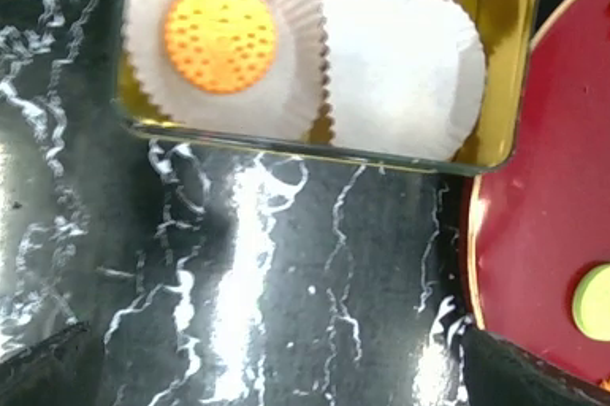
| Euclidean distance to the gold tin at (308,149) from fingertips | 12.1 cm |
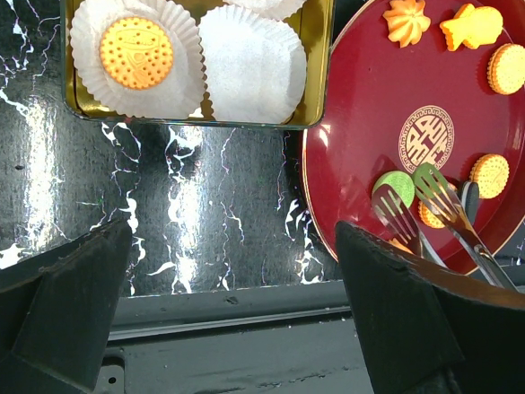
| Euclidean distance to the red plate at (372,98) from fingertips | 23.1 cm |
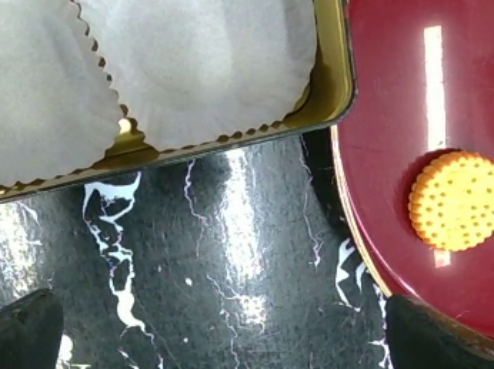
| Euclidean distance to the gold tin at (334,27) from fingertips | 11.3 cm |
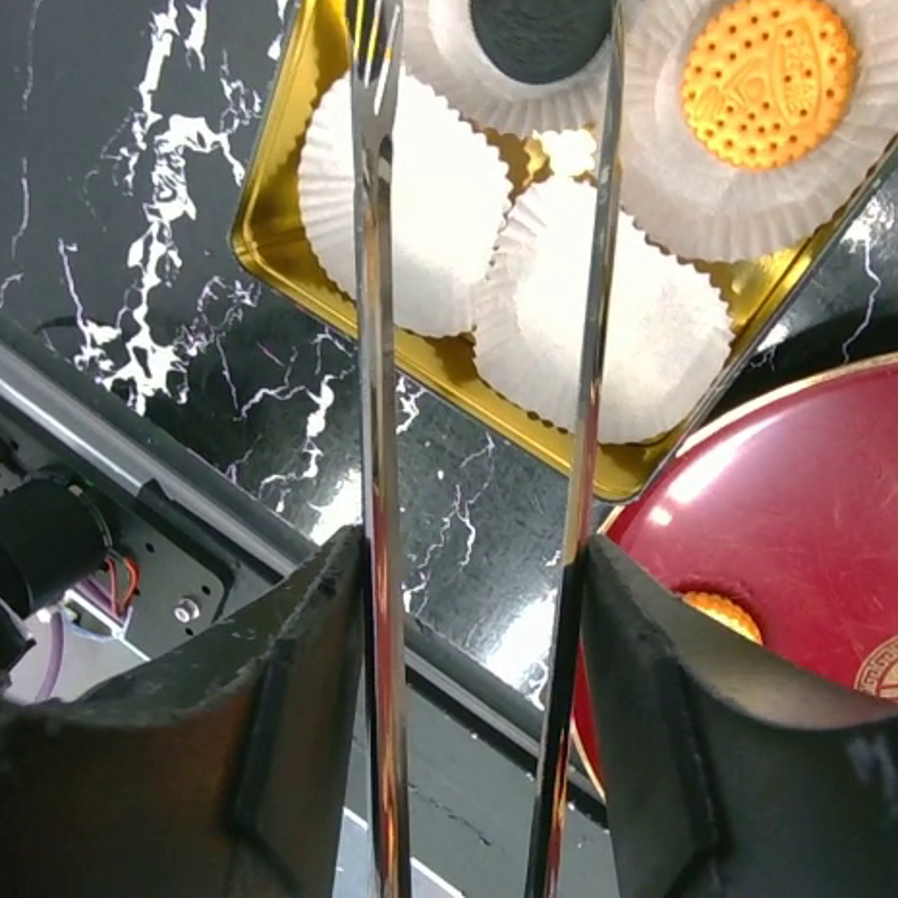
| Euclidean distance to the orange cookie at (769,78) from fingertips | 16.5 cm |
